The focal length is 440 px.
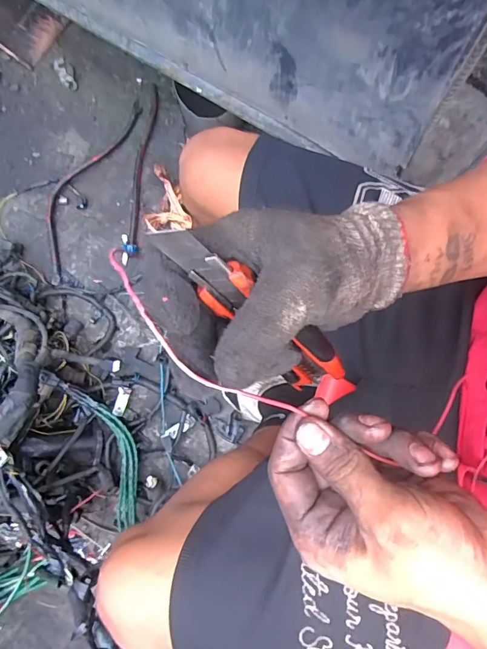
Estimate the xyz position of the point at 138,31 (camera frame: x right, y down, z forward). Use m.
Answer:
(-0.164, -0.459, 0.680)

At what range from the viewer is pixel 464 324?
0.379 metres

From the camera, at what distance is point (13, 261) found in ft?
2.751

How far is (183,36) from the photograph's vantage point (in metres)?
0.644

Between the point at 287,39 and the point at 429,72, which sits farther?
the point at 287,39

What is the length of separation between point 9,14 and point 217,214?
2.858 feet

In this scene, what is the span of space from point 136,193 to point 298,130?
1.355 feet

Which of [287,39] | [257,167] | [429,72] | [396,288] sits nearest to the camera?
[396,288]

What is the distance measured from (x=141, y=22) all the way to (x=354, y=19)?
13.54 inches

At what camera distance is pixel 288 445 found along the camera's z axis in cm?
22.8

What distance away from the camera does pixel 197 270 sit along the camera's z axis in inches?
8.38

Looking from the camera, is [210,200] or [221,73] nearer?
[210,200]

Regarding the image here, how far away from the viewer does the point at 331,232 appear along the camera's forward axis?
0.227 meters

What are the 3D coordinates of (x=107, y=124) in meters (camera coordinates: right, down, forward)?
(-0.298, -0.439, 0.955)

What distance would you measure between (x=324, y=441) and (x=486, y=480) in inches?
8.39

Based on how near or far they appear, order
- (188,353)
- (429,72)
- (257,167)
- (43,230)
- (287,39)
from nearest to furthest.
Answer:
(188,353) < (257,167) < (429,72) < (287,39) < (43,230)

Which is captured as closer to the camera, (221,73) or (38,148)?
(221,73)

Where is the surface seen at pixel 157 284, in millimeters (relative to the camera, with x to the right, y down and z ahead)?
(-42, -19, 210)

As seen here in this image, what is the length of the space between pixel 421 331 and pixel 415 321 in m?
0.011

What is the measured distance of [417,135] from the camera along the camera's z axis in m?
0.567

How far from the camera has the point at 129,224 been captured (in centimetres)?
91.2

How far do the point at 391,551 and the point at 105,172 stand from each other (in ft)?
3.141

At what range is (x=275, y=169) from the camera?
16.82 inches
